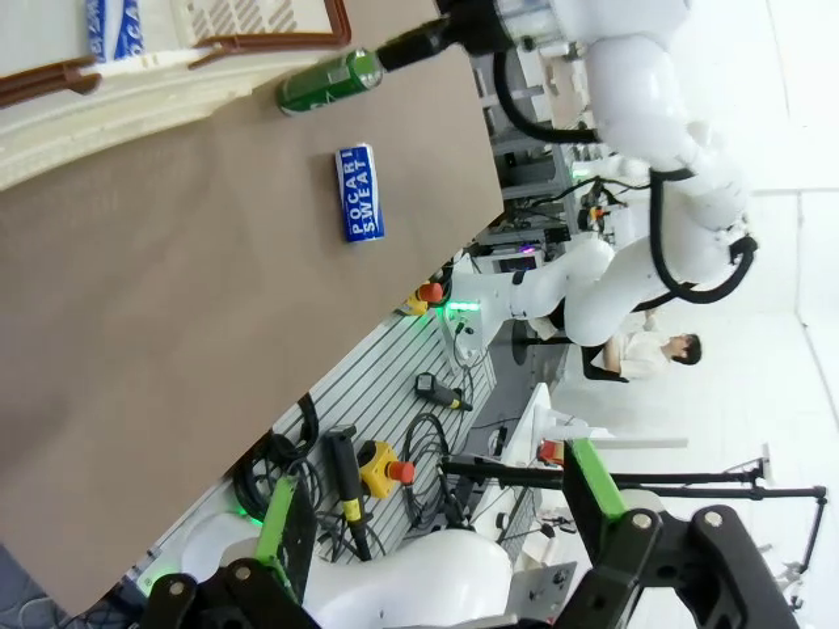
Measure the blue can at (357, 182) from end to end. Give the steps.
True size ~ 13.1 cm
Edges: (353, 146), (365, 240)
Size in pixels = sqrt((365 - 353)**2 + (240 - 146)**2) = 95 px
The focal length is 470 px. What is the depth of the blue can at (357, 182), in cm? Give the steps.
Depth = focal length * true size / size in pixels = 470 * 13.1 / 95 = 64.8 cm
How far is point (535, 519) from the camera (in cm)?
148.9
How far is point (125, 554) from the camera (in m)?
0.352
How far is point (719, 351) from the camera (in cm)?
372.2
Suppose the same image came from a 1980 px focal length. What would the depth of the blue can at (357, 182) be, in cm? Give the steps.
Depth = focal length * true size / size in pixels = 1980 * 13.1 / 95 = 273.0 cm
